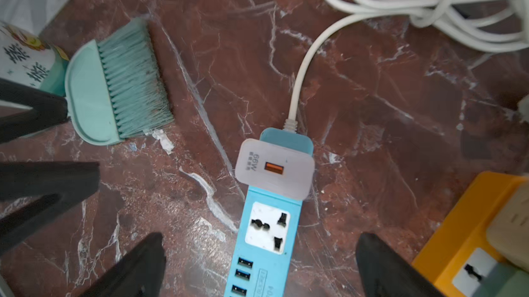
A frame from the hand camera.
sideways offset of the teal power strip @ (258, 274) from fingertips: Left 3 mm
the green brush side relative to gripper (left/right): Left
tool tip to the green brush along axis: 171 mm
remaining stroke from the jaw tips to the teal power strip: 45 mm
